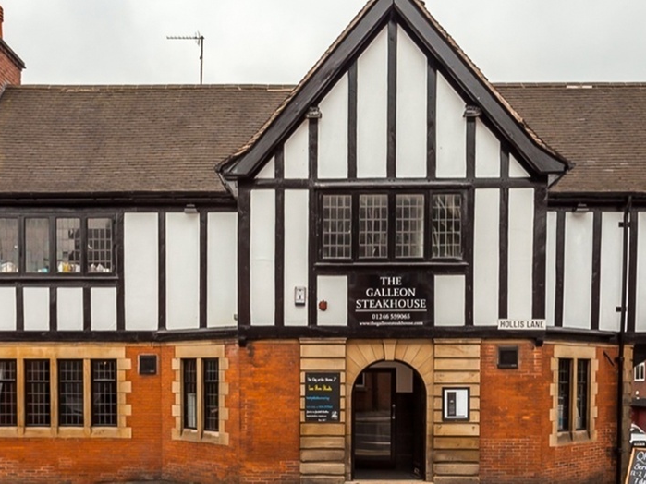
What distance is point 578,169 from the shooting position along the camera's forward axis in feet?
48.0

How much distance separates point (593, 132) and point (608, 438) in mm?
7171

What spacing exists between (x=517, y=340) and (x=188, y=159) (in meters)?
8.33

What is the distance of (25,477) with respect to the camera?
14.1 meters

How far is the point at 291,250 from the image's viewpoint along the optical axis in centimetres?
1273

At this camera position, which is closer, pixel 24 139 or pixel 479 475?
pixel 479 475

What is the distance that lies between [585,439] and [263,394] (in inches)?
269

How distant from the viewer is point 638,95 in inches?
668

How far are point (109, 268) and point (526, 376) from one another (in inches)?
356

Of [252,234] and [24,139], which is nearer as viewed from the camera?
[252,234]

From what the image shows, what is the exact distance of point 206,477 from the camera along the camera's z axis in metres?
13.6

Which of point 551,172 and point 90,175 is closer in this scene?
point 551,172

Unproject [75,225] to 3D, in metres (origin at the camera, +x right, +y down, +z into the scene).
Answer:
(-5.46, -0.36, 14.36)

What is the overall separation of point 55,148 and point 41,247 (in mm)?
2620

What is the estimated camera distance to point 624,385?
1395 centimetres

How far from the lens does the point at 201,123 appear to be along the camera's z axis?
647 inches

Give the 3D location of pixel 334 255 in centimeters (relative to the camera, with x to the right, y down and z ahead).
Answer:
(22, 26, 1271)

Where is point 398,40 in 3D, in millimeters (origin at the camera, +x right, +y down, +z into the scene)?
(1486, -3957, 12737)

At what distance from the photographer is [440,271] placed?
1257 cm

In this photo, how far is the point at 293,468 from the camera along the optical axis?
41.4 feet

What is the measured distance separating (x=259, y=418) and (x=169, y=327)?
306cm
